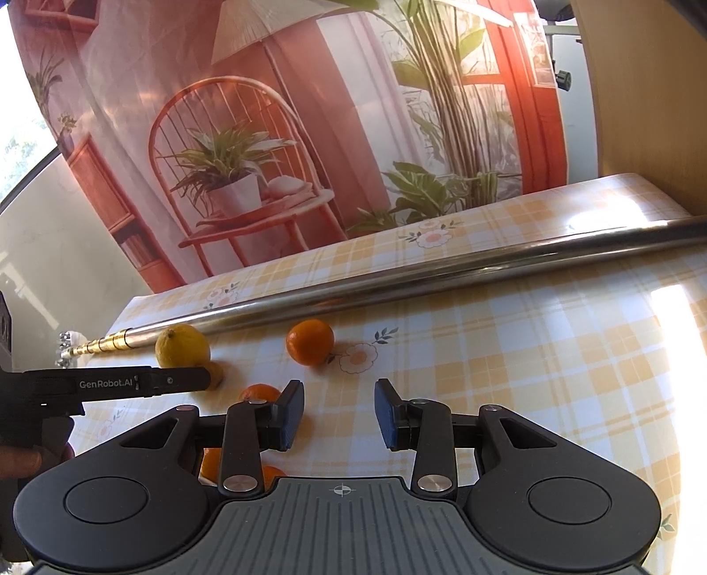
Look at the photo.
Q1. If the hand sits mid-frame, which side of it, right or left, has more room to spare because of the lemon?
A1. right

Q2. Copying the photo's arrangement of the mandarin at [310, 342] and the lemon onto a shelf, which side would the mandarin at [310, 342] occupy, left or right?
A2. right

